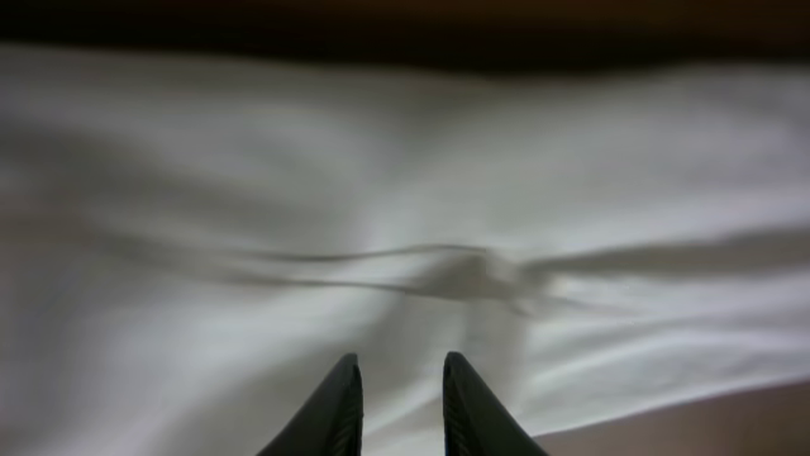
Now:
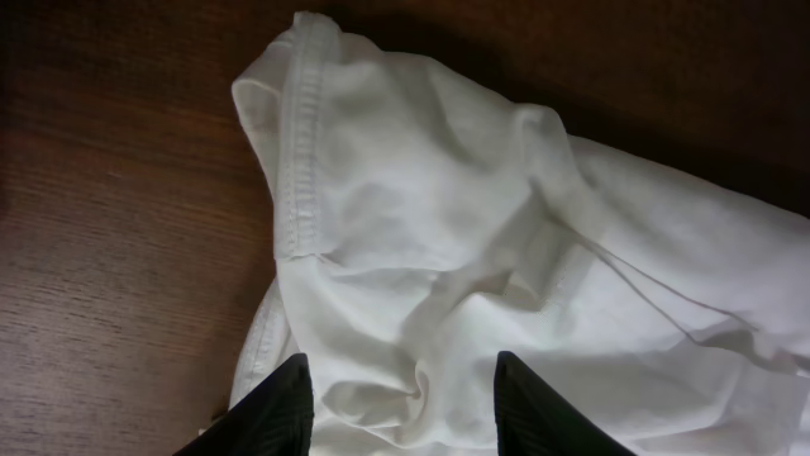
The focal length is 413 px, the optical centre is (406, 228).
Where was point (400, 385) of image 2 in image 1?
out of view
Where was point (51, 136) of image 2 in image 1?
out of view
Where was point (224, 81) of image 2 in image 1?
out of view
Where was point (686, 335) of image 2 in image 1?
[396, 292]
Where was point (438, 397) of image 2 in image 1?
out of view
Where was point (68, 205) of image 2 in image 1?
out of view
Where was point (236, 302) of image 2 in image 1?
out of view
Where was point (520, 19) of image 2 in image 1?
out of view
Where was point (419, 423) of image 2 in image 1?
out of view
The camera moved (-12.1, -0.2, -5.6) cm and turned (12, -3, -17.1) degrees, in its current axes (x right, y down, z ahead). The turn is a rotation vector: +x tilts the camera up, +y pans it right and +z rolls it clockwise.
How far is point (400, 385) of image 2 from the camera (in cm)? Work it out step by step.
Same point in image 1: out of view, so can't triangulate
Depth by eye: about 16.1 cm
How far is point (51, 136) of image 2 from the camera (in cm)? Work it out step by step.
Same point in image 1: out of view, so can't triangulate
Depth by eye: about 15.1 cm
